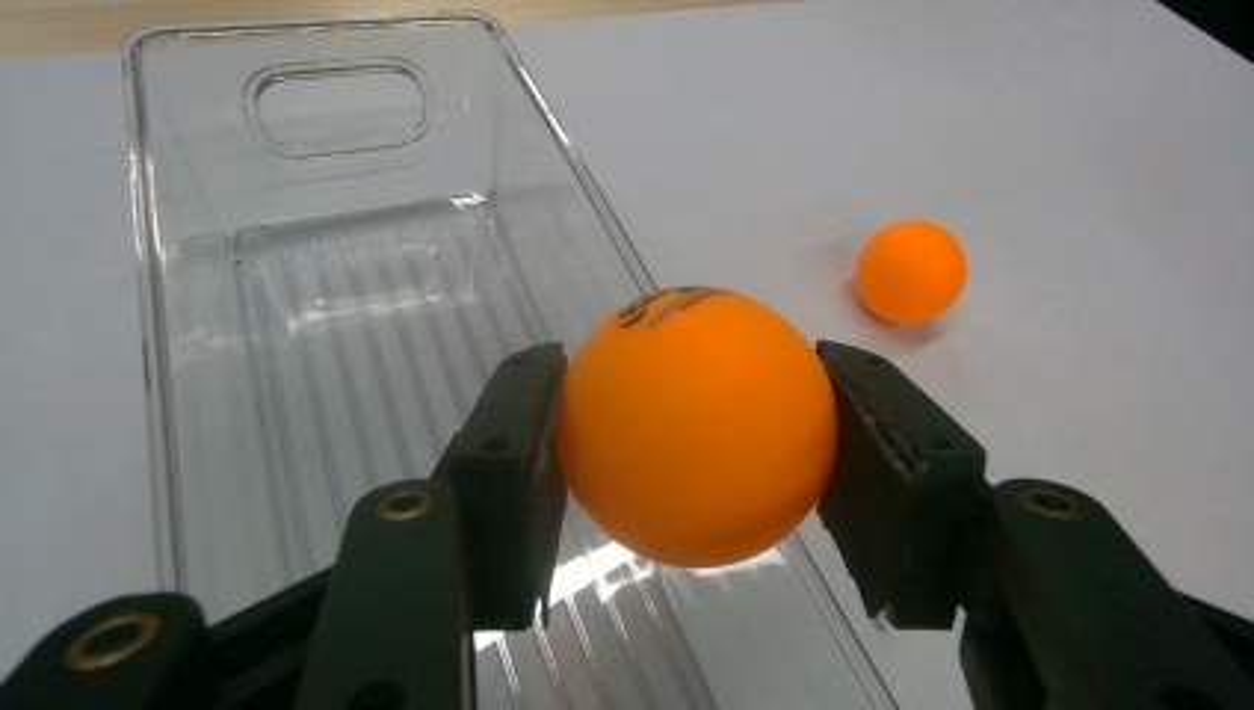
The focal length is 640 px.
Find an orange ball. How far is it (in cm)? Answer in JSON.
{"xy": [699, 403], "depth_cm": 7.1}
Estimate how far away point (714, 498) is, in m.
0.073
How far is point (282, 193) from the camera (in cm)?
22.2
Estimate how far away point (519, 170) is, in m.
0.255
